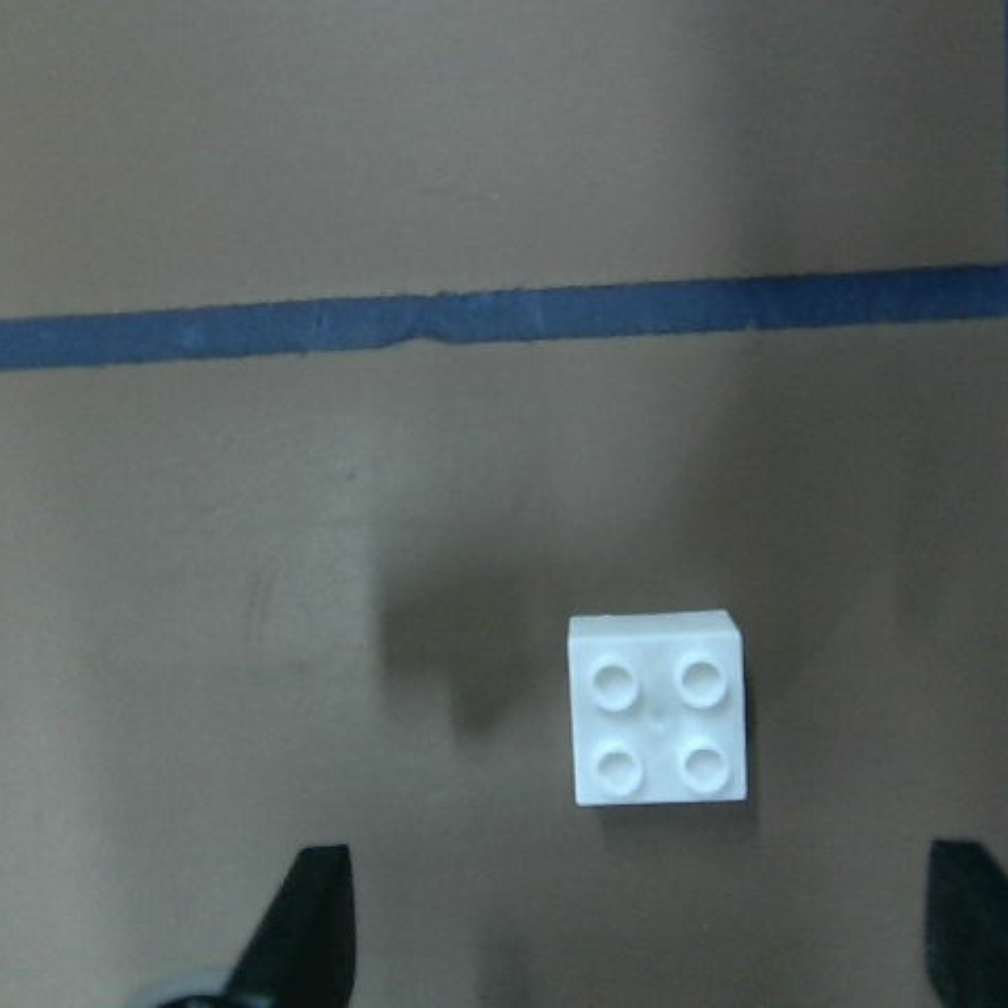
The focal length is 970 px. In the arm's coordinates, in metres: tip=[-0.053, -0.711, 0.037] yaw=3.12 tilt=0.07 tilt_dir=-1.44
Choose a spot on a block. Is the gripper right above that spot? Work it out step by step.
Block: pixel (656, 681)
Spot straight below the gripper: (639, 813)
Offset right in the image ≈ 0.003 m
Offset up in the image ≈ 0.025 m
Image right, in the arm's axes = (cos(yaw), sin(yaw)) = (cos(3.12), sin(3.12)) = (-1.000, 0.022)
Image up, in the arm's axes = (-sin(yaw), cos(yaw)) = (-0.022, -1.000)
Move = offset right × image right + offset up × image up = 0.003 × (-1.000, 0.022) + 0.025 × (-0.022, -1.000) = (-0.004, -0.025) m
Goal = tip + move = (-0.053, -0.711) + (-0.004, -0.025) = (-0.057, -0.736) m
Length of the move = √((-0.004)² + (-0.025)²) = 0.025 m
Lined up (within 0.02 m)? 0.025 ≥ 0.02, so no
